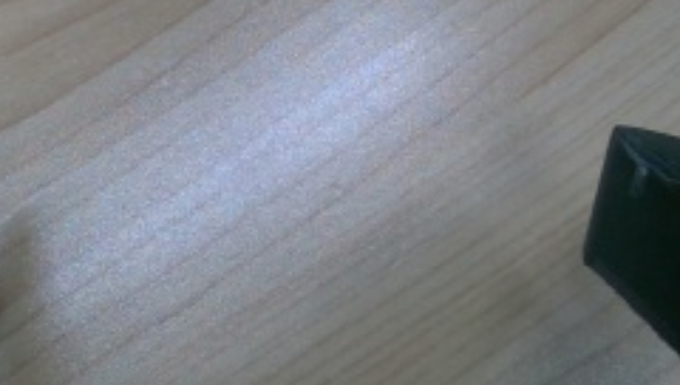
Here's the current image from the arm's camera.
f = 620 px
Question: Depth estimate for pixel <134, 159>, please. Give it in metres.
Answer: Approx. 0.107 metres

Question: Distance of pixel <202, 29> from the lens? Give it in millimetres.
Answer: Approx. 119 millimetres

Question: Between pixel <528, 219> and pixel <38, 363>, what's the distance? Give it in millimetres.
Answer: Approx. 89 millimetres

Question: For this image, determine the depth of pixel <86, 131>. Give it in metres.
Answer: Approx. 0.107 metres

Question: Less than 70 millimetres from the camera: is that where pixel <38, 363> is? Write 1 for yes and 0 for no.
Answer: 0

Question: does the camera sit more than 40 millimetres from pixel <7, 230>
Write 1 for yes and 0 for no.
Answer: 1

